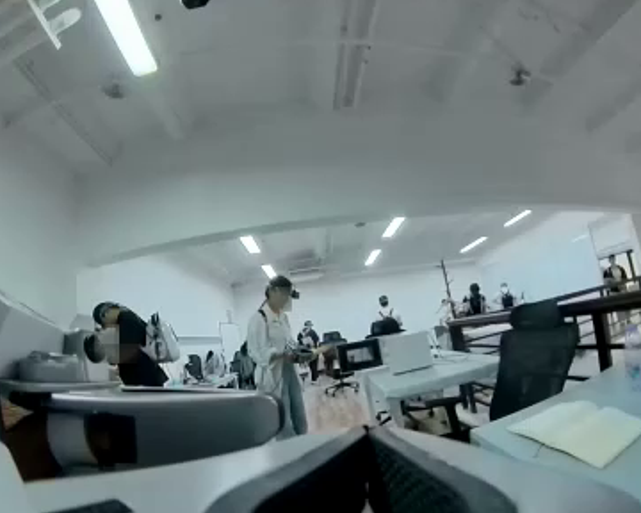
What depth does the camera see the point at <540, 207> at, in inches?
105.8 inches
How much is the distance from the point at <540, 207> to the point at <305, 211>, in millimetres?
2901 millimetres
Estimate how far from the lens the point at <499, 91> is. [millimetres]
2654 millimetres
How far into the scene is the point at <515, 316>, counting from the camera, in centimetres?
121.0 centimetres
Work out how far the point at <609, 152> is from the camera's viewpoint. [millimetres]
2761 millimetres
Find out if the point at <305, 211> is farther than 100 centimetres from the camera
Yes
